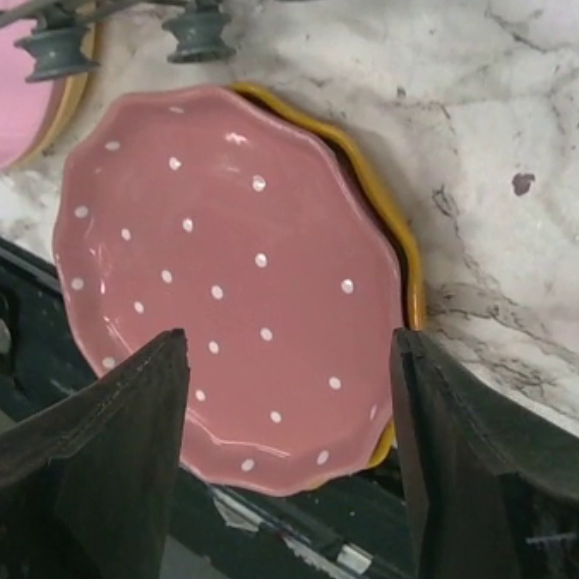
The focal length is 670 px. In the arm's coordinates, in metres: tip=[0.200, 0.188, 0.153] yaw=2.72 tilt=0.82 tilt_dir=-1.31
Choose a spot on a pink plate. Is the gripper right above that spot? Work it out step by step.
Pink plate: pixel (213, 220)
Spot straight below the gripper: (510, 223)
Offset right in the picture ≈ -0.128 m
Offset up in the picture ≈ -0.006 m
Picture right, in the arm's axes = (cos(yaw), sin(yaw)) = (cos(2.72), sin(2.72)) = (-0.912, 0.409)
Picture up, in the arm's axes = (-sin(yaw), cos(yaw)) = (-0.409, -0.912)
Move = offset right × picture right + offset up × picture up = -0.128 × (-0.912, 0.409) + (-0.006) × (-0.409, -0.912) = (0.119, -0.047) m
Goal = tip + move = (0.200, 0.188) + (0.119, -0.047) = (0.319, 0.141) m
Distance to move = √(0.119² + (-0.047)²) = 0.128 m
Lined up (within 0.02 m)? 0.128 ≥ 0.02, so no
